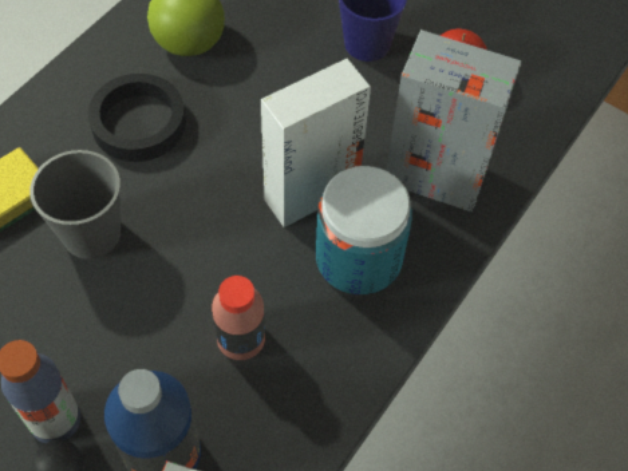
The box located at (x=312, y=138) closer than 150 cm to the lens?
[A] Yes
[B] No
A

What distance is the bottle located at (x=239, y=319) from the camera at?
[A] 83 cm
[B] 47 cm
A

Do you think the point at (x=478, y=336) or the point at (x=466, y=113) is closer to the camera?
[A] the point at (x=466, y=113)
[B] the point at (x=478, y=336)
A

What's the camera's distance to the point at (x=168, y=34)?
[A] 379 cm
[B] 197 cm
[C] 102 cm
C

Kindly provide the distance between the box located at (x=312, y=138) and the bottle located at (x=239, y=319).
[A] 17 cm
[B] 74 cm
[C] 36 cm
A

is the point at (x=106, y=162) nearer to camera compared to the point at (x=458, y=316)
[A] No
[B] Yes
B

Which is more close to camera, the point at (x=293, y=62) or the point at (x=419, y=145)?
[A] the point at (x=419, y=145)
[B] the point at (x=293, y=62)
A

